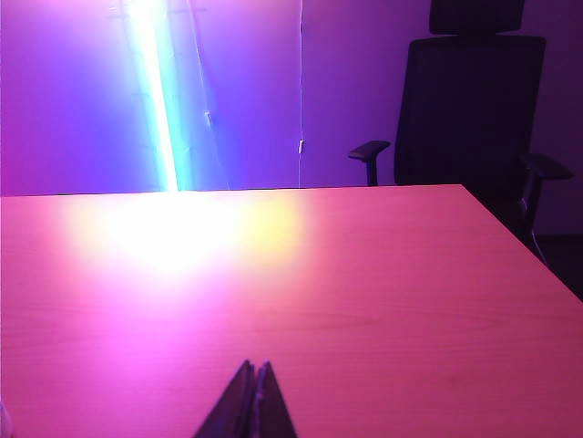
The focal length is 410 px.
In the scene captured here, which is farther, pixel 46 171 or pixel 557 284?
pixel 46 171

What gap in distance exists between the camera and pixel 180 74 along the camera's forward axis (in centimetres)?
176.3

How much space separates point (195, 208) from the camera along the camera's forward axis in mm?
676

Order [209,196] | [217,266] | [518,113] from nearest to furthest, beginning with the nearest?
[217,266] → [209,196] → [518,113]

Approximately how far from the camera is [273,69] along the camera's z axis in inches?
68.46

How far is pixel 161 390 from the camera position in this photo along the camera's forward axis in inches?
12.79

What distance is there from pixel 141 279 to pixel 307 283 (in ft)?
0.63

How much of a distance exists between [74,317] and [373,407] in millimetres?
307

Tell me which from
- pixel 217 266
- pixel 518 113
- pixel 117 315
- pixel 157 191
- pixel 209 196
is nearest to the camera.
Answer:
pixel 117 315

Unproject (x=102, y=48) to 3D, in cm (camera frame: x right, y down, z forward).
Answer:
(-80.4, -69.8, 172.4)

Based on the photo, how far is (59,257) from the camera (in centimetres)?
54.2

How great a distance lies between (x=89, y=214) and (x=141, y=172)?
1.34m

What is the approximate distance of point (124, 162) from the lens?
1920 millimetres

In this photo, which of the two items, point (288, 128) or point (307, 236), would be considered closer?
point (307, 236)

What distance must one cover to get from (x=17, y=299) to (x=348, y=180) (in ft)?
5.10

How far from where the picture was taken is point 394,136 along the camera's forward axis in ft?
5.92

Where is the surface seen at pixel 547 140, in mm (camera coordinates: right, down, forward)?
(1090, -338, 1813)

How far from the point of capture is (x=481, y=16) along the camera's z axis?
1.39 metres

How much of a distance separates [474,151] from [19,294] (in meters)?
1.39

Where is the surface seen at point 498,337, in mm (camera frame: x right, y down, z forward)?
(174, 103, 360)

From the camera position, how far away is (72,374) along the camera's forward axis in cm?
34.6

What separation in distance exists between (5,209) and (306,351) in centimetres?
64.0
